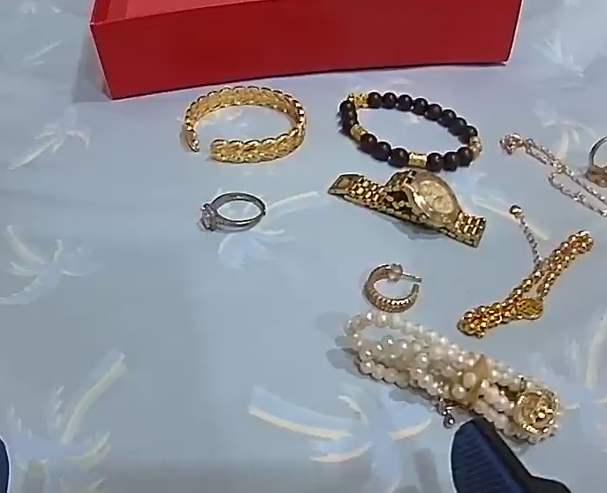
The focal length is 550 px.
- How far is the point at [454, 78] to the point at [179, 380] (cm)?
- 23.3cm
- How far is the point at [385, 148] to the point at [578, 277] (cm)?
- 9.8cm
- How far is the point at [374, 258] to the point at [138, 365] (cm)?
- 8.9cm
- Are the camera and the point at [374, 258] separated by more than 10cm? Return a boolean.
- true
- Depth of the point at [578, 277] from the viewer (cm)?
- 18.5cm
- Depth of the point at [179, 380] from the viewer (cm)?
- 15.2cm
